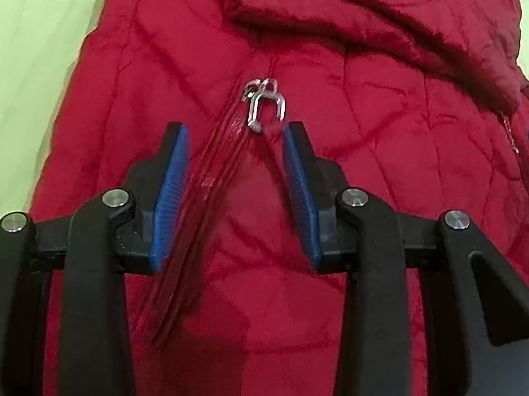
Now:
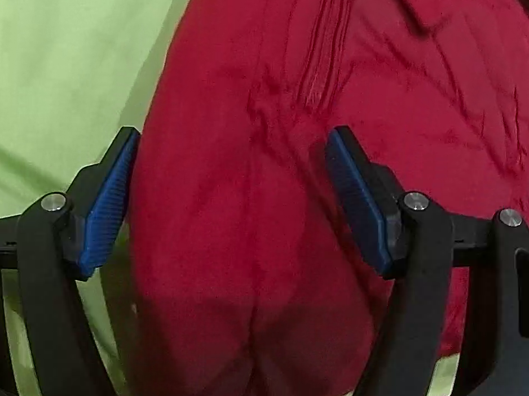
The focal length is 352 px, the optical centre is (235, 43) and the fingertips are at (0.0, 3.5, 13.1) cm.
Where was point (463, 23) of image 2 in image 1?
[379, 178]
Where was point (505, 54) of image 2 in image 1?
[436, 193]
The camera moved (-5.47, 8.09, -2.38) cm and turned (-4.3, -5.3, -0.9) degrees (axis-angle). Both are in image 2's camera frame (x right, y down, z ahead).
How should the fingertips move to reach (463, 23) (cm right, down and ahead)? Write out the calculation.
Same point in image 1: (379, 178)
Lens distortion: too large to triangulate
Depth ≈ 19.6 cm
Right of the camera ≈ 15.1 cm
Down from the camera ≈ -1.3 cm
Offset = (right, down, depth) - fingertips = (15.1, -1.3, 19.6) - (0.0, 3.5, 13.1) = (15.1, -4.8, 6.5) cm
If I closed now, would that point be between the fingertips? no
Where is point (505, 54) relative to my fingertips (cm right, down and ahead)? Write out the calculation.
Same point in image 1: (436, 193)
Lens distortion: too large to triangulate
Depth ≈ 21.1 cm
Right of the camera ≈ 20.8 cm
Down from the camera ≈ 0.9 cm
Offset = (right, down, depth) - fingertips = (20.8, 0.9, 21.1) - (0.0, 3.5, 13.1) = (20.8, -2.6, 8.0) cm
If I closed now, would that point be between the fingertips? no
